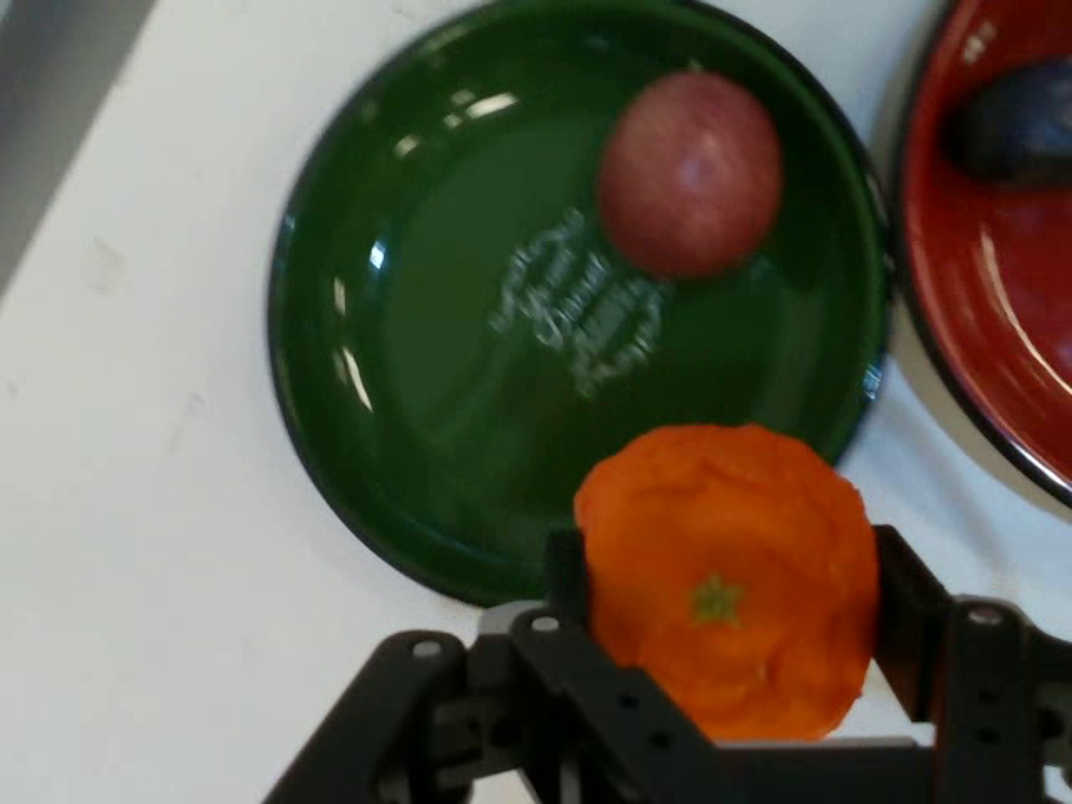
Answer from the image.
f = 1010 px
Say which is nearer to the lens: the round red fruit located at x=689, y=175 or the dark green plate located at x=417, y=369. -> the round red fruit
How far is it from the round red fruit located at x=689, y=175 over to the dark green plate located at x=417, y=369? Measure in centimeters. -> around 13.7 centimeters
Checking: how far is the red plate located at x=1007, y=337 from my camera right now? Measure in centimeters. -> around 33.6 centimeters
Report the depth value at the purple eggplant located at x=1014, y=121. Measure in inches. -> around 12.2 inches
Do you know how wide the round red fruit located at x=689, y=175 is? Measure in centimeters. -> around 5.9 centimeters
